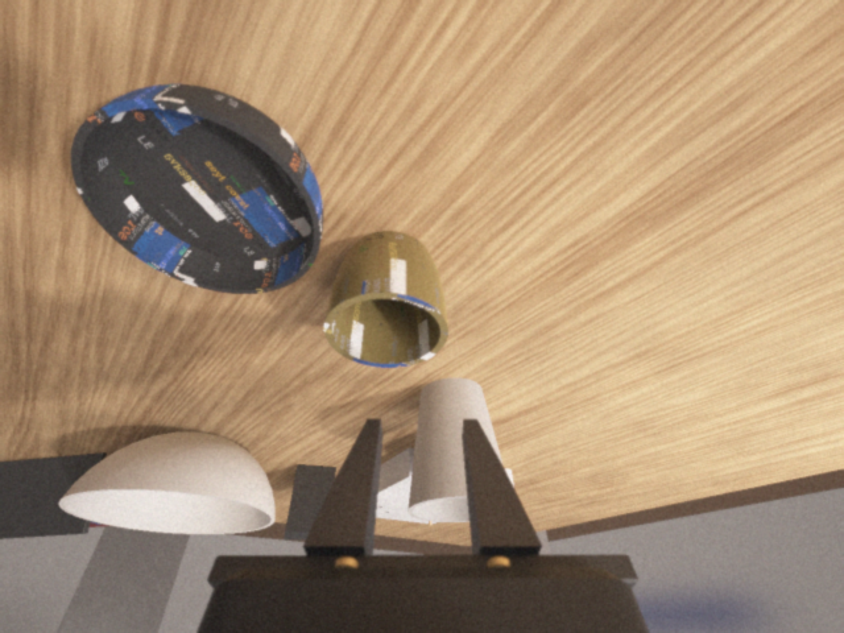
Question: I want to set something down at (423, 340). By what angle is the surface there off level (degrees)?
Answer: ~89°

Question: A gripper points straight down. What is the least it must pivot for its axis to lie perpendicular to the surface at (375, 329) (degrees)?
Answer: ~85°

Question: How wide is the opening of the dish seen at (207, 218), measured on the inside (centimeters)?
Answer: ~7.7 cm

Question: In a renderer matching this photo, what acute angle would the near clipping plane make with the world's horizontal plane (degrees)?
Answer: ~50°

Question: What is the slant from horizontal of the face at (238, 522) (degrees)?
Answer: ~76°

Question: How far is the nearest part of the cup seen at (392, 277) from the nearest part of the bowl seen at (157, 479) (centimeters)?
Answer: ~20.0 cm

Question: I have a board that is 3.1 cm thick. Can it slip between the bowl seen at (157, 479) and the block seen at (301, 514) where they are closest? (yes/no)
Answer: no

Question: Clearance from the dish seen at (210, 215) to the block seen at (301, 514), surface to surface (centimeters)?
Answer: ~29.9 cm

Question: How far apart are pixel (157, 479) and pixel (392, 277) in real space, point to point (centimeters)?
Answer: ~25.8 cm

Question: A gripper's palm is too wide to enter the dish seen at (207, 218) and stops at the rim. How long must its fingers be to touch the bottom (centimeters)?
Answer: ~1.7 cm

